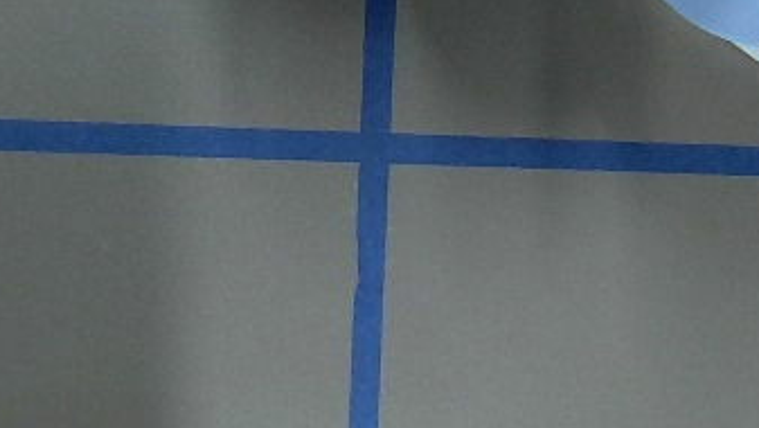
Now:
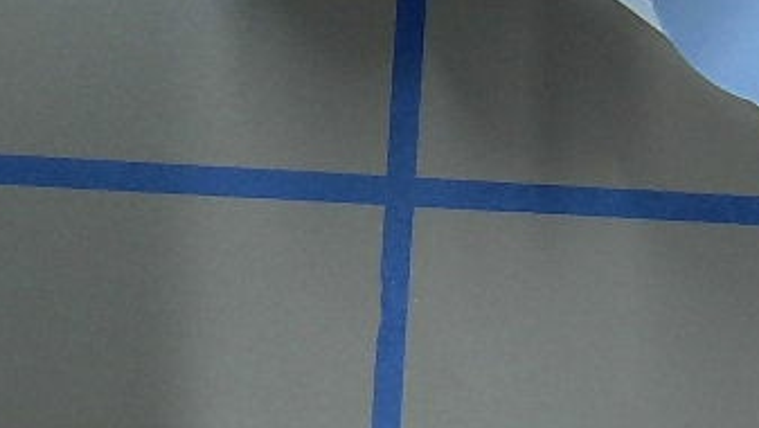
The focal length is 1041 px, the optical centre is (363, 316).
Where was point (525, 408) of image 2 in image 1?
[509, 370]
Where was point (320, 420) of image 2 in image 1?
[298, 386]
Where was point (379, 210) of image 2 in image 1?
[353, 168]
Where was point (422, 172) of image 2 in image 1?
[396, 127]
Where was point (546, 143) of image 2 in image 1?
[525, 95]
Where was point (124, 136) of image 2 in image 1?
[90, 96]
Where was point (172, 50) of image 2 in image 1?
[136, 6]
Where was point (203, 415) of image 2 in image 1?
[178, 383]
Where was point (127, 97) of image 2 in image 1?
[91, 56]
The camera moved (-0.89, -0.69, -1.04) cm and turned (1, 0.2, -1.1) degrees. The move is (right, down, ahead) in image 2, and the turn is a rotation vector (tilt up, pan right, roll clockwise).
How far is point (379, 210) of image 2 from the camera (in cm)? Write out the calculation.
Same point in image 1: (353, 168)
Lens distortion: small
With the camera's turn undone = (353, 168) rotated by (-1, -0.2, 1.1) degrees = (352, 186)
Parallax in x = 352 − 379 = -27 px
Pixels from centre = 352 − 363 = -11 px
Depth = (focal length × move right − pixels from centre × move ahead) / parallax = (1041 × (-0.89) − (-11) × (-1.04)) / (-27) = (-926.49 − 11.44) / (-27) = -937.93 / (-27) = 34.7 cm
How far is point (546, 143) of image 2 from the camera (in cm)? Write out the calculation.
Same point in image 1: (525, 95)
Lens distortion: small
With the camera's turn undone = (525, 95) rotated by (-1, -0.2, 1.1) degrees = (525, 117)
Parallax in y = 117 − 143 = -26 px
Pixels from centre = 117 − 316 = -199 px
Depth = (focal length × move down − pixels from centre × move ahead) / parallax = (1041 × (-0.69) − (-199) × (-1.04)) / (-26) = (-718.29 − 206.96) / (-26) = -925.25 / (-26) = 35.6 cm
